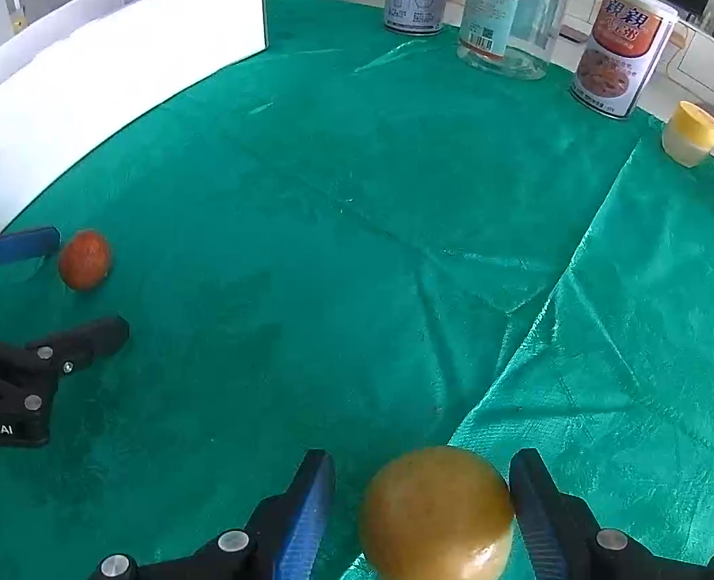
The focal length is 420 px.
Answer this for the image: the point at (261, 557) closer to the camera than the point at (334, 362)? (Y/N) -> Y
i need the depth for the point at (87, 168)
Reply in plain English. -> Roughly 25.5 cm.
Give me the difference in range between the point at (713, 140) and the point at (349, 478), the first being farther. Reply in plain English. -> I'd say 10.1 cm.
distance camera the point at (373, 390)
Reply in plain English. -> Depth: 16.2 cm.
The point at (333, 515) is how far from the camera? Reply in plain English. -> It's roughly 13.3 cm from the lens.
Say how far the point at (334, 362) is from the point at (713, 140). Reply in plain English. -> They're about 34.8 cm apart.
